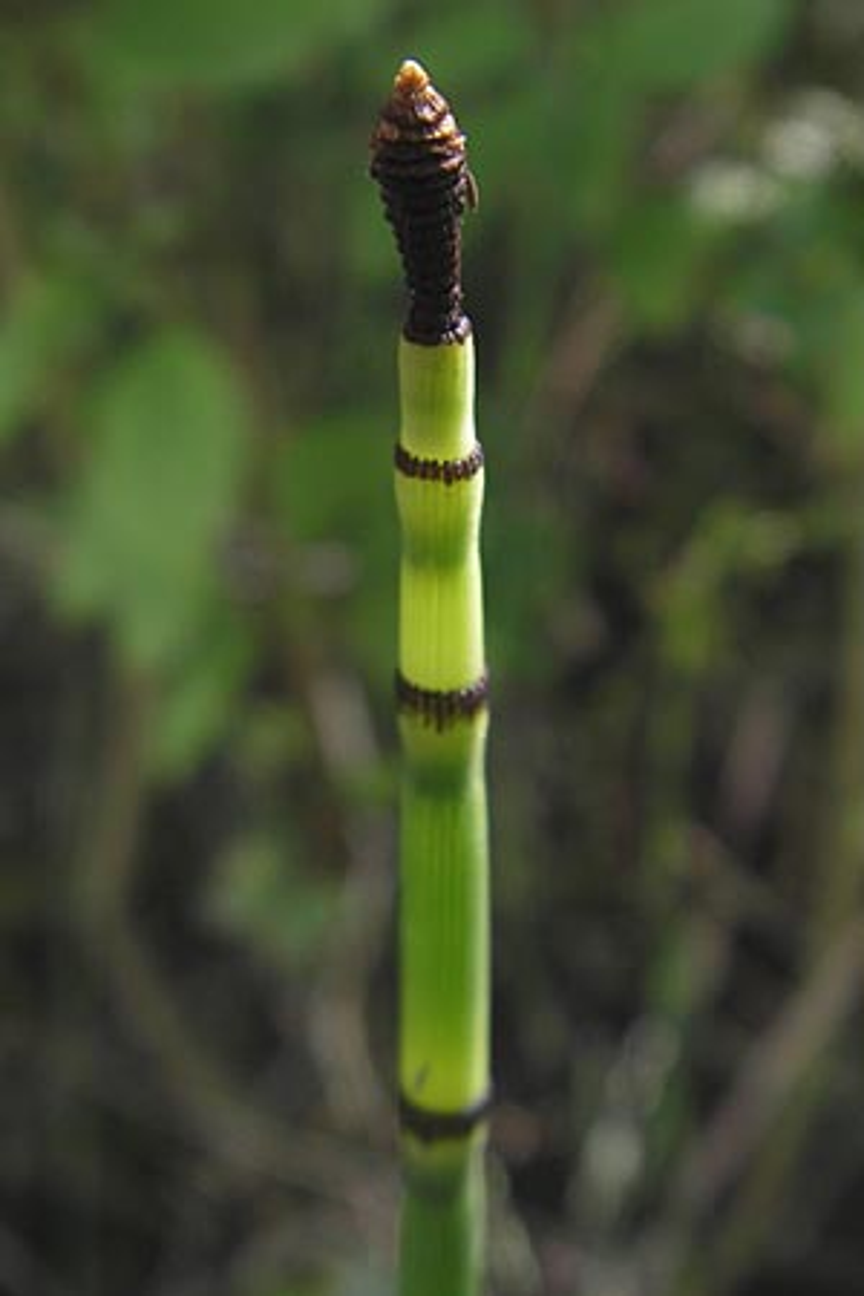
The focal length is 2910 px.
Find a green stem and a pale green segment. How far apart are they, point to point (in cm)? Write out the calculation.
Green stem: at (442, 701), depth ≈ 18.4 cm
Pale green segment: at (444, 920), depth ≈ 19.3 cm
Offset across the image ≈ 1.5 cm
Depth offset = 19.3 - 18.4 = 0.9 cm
Total distance = √(offset across the image² + depth offset²) = √(1.5² + 0.9²) = 1.7 cm
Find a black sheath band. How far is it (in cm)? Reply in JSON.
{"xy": [442, 1118], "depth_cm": 20.4}
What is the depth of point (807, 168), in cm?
25.7
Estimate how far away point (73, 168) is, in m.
0.290
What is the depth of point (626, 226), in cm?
27.9
